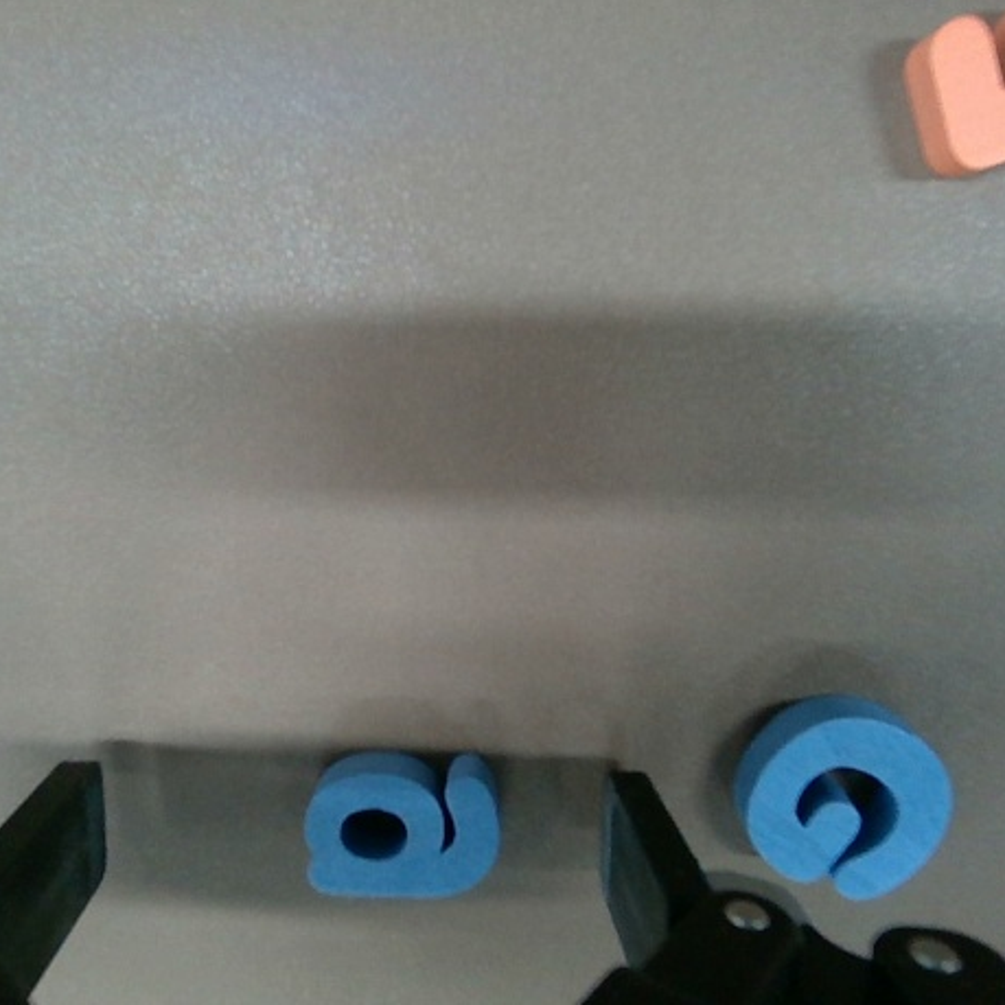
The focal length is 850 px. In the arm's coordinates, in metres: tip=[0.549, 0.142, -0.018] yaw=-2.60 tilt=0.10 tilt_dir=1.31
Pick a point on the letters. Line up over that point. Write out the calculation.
Letters: at (403, 826)
Spot straight below the gripper: (354, 809)
Gap right in the picture ≈ 0.011 m
Gap up in the picture ≈ 0.004 m
Picture right, in the arm's axes = (cos(yaw), sin(yaw)) = (cos(-2.60), sin(-2.60)) = (-0.857, -0.516)
Picture up, in the arm's axes = (-sin(yaw), cos(yaw)) = (0.516, -0.857)
Move = gap right × picture right + gap up × picture up = 0.011 × (-0.857, -0.516) + 0.004 × (0.516, -0.857) = (-0.007, -0.009) m
New position = tip + move = (0.549, 0.142) + (-0.007, -0.009) = (0.542, 0.133) m
Length of the move = √((-0.007)² + (-0.009)²) = 0.011 m
Lined up before moving (within 0.02 m)? 0.011 < 0.02, so yes
